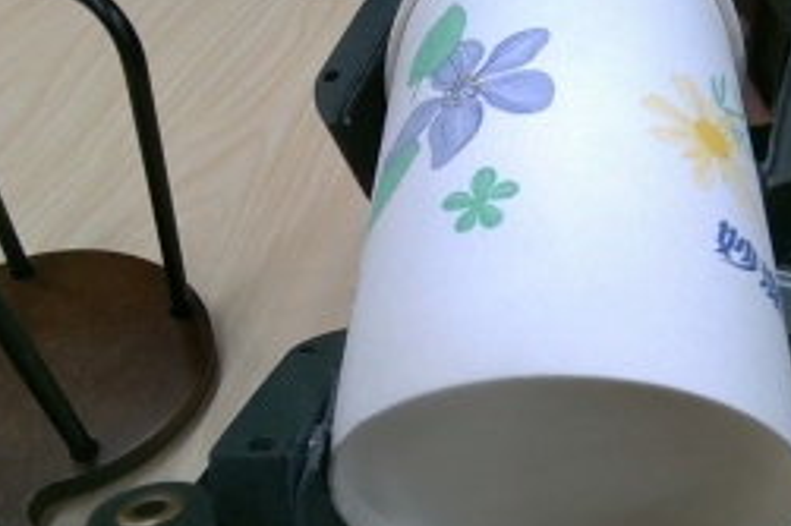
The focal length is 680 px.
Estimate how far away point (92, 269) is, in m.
0.266
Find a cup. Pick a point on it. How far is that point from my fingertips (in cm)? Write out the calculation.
Where the fingertips would meet: at (547, 373), depth ≈ 11.2 cm
Cup: at (568, 288), depth ≈ 6.3 cm
Ahead = object depth − fingertip depth = 6.3 − 11.2 = -4.9 cm
Right of the fingertips ≈ -0.3 cm
Down from the fingertips ≈ -1.1 cm
Total distance = √(ahead² + right² + down²) = √((-4.9)² + (-0.3)² + (-1.1)²) = 5.0 cm
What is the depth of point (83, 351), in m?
0.241
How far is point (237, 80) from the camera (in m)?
0.390
